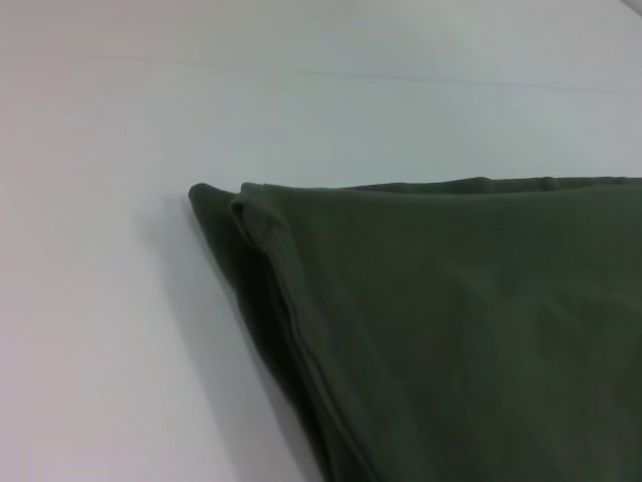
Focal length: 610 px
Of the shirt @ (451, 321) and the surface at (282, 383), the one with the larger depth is the shirt @ (451, 321).
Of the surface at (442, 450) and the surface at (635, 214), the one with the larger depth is the surface at (635, 214).
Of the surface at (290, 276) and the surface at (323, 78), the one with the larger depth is the surface at (323, 78).
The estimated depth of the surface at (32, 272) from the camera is 250 mm.
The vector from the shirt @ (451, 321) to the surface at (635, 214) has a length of 239 mm.
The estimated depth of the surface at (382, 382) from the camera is 262 mm.
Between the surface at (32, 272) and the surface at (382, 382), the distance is 152 mm.
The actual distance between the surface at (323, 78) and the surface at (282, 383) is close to 274 mm.
